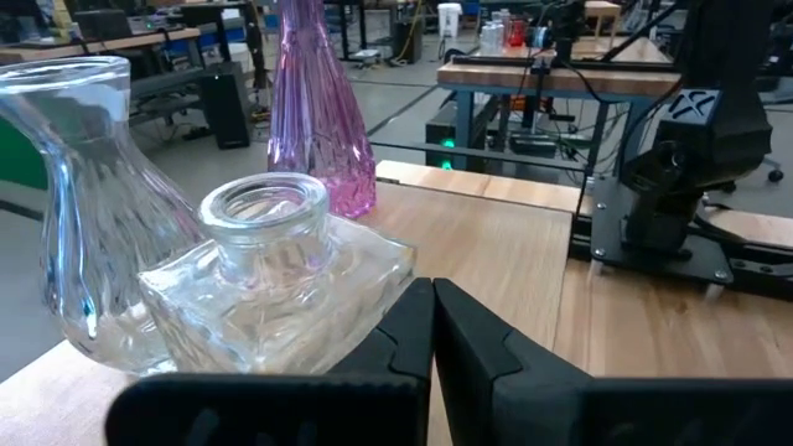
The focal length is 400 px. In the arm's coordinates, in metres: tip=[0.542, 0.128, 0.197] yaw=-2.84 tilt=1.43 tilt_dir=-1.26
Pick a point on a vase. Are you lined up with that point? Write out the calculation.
Vase: pixel (119, 218)
Spot straight below the gripper: below the picture
Error right in the picture ≈ -0.101 m
Error up in the picture ≈ 0.027 m
Picture right, in the arm's axes = (cos(yaw), sin(yaw)) = (cos(-2.84), sin(-2.84)) = (-0.955, -0.297)
Picture up, in the arm's axes = (-sin(yaw), cos(yaw)) = (0.297, -0.955)
Move = error right × picture right + error up × picture up = -0.101 × (-0.955, -0.297) + 0.027 × (0.297, -0.955) = (0.104, 0.004) m
Goal = tip + move = (0.542, 0.128) + (0.104, 0.004) = (0.646, 0.132) m
Distance to move = √(0.104² + 0.004²) = 0.104 m
Lined up (within 0.02 m)? 0.104 ≥ 0.02, so no
